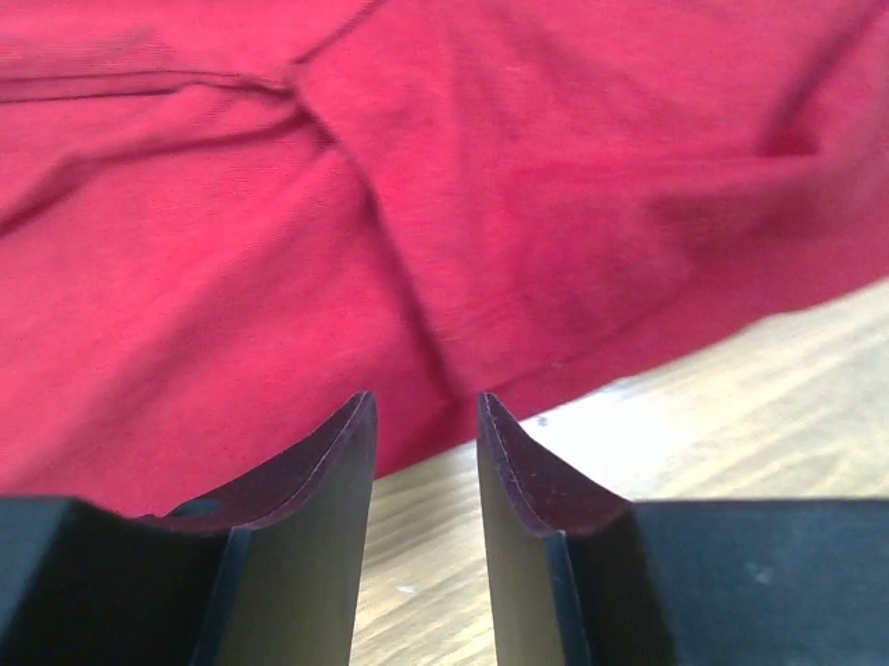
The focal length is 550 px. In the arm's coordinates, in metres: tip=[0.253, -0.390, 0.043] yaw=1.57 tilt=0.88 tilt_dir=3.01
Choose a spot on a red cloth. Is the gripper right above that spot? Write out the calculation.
Red cloth: at (275, 207)
Spot straight below the gripper: (416, 398)
Error right in the picture ≈ -0.042 m
Error up in the picture ≈ 0.058 m
Picture right, in the arm's axes = (cos(yaw), sin(yaw)) = (cos(1.57), sin(1.57)) = (0.001, 1.000)
Picture up, in the arm's axes = (-sin(yaw), cos(yaw)) = (-1.000, 0.001)
Move = error right × picture right + error up × picture up = -0.042 × (0.001, 1.000) + 0.058 × (-1.000, 0.001) = (-0.058, -0.042) m
Target = tip + move = (0.253, -0.390) + (-0.058, -0.042) = (0.195, -0.432) m
Distance to move = √((-0.058)² + (-0.042)²) = 0.072 m
Lined up (within 0.02 m)? 0.072 ≥ 0.02, so no
